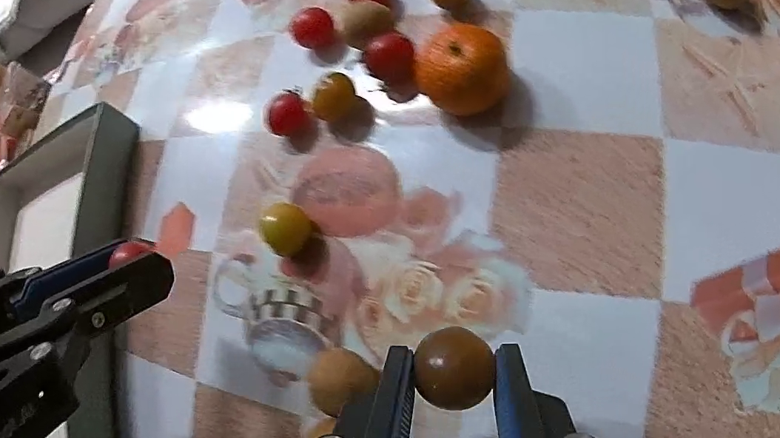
If someone wrongly assumed the brown round fruit at pixel (451,363) and the large orange at pixel (463,73) were equally far from the camera, would they underestimate or overestimate how big the brown round fruit at pixel (451,363) is compared with the large orange at pixel (463,73)? -> overestimate
Treating the picture as a map oriented with north at the top, which is further south: the large orange at pixel (463,73) or the brown round fruit at pixel (451,363)? -> the brown round fruit
